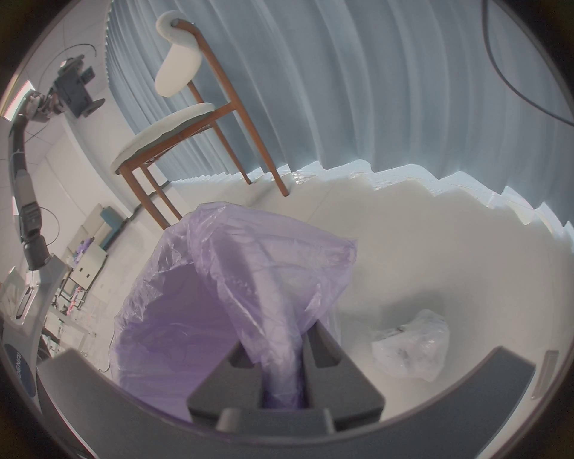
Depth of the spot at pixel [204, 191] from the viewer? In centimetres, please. 113.2 centimetres
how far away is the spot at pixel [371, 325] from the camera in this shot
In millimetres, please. 235 millimetres
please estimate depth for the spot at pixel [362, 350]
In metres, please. 0.212 metres
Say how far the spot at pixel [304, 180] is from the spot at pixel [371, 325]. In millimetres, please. 590 millimetres
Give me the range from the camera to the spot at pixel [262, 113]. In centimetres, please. 59.2 centimetres
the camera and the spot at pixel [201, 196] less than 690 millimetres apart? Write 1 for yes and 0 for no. 0
